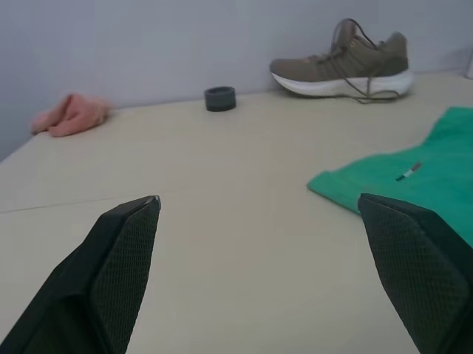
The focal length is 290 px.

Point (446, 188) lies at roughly 271 millimeters from the camera.
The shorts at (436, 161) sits 315 millimeters from the camera.
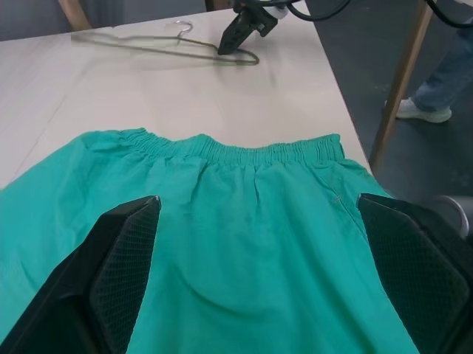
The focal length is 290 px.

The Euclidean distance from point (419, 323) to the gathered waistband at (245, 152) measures 215 millimeters.
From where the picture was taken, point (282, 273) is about 200 millimeters away.
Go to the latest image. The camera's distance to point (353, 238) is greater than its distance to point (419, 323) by 132 millimeters.
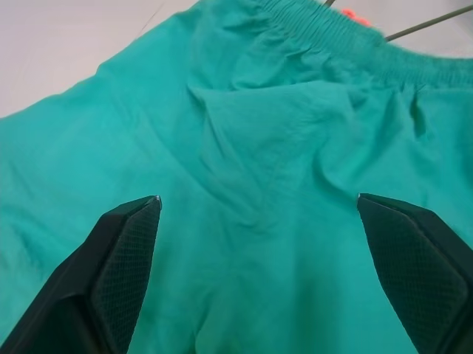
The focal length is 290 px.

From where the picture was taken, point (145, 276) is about 88 millimeters away.
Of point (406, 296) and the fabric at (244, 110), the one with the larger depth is the fabric at (244, 110).
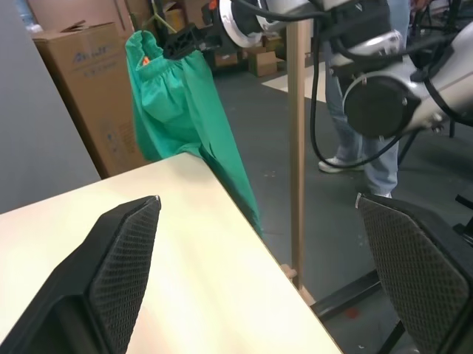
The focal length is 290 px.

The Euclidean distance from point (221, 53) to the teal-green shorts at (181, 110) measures 143 millimeters.
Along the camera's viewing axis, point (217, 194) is 424 millimeters out.
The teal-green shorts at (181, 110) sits 483 millimeters from the camera.
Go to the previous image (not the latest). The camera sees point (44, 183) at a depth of 191 millimeters.
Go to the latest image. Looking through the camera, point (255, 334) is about 259 millimeters away.
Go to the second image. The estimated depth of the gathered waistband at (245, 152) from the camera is 274 millimeters.
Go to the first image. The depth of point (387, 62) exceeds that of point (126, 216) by 465 millimeters.
